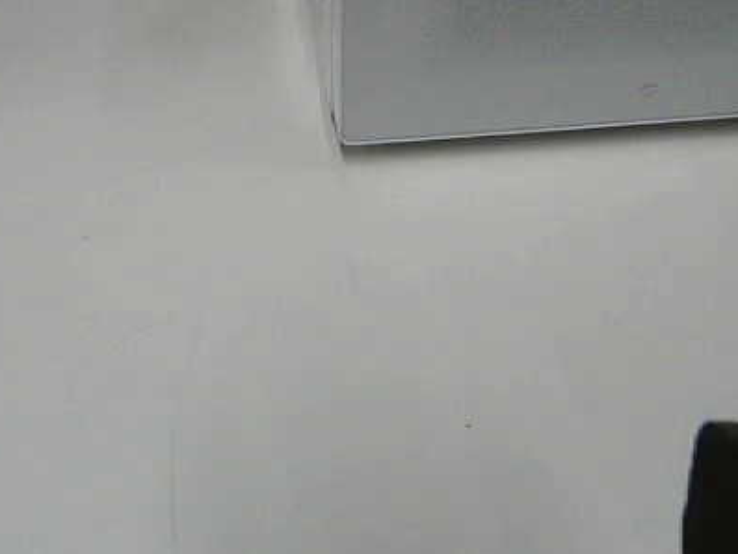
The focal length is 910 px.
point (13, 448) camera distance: 40.3 centimetres
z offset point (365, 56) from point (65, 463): 8.3 centimetres
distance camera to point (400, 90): 50.0 centimetres
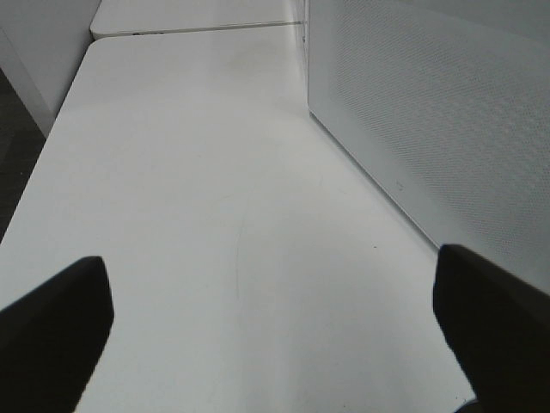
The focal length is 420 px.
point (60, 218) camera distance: 44.8 centimetres
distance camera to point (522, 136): 26.1 centimetres
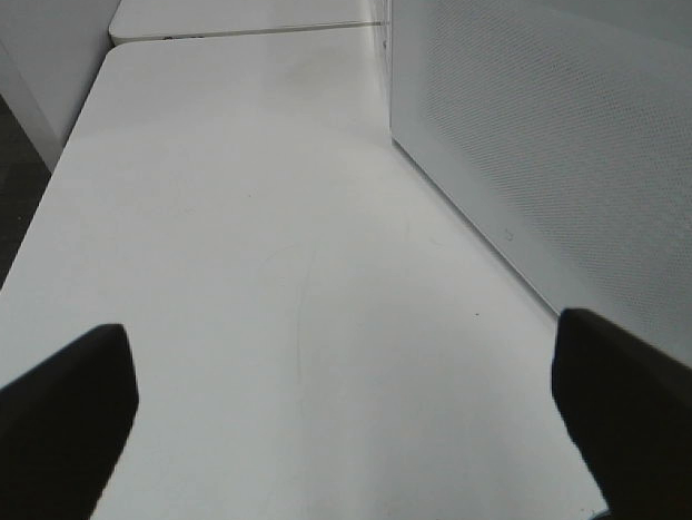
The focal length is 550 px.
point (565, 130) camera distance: 30.9 centimetres
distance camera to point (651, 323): 31.1 centimetres
